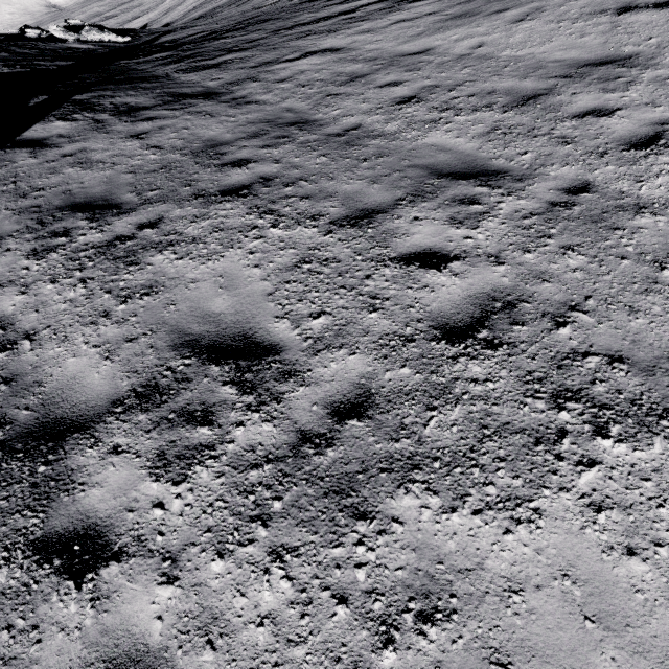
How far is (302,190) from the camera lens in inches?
199

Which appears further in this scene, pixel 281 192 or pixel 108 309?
pixel 281 192

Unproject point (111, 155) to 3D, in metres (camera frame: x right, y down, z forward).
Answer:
(-4.55, -3.66, 6.82)

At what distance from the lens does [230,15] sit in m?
22.5

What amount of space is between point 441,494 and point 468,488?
0.20 metres

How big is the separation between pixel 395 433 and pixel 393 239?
2.43 m

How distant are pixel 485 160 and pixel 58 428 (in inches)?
249

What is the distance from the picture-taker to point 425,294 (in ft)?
11.8

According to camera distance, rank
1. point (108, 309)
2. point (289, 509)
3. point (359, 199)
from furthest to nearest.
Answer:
point (359, 199)
point (108, 309)
point (289, 509)

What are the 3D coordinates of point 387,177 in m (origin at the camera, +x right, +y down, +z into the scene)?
(0.80, -2.37, 5.04)

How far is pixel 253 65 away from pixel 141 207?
26.8ft

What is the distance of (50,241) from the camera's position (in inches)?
194

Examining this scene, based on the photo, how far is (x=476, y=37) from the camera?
7969 mm

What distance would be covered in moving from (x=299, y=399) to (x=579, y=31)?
31.1ft

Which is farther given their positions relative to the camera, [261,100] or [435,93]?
[261,100]

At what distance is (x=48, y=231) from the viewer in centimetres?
509

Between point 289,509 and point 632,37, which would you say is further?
point 632,37

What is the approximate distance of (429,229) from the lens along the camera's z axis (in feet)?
13.7

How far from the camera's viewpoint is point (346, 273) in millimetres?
3898

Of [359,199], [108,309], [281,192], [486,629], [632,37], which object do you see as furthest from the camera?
[632,37]

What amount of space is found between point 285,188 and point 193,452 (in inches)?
157

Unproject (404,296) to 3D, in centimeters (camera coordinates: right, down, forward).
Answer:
(75, -41, 361)

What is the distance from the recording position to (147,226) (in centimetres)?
488
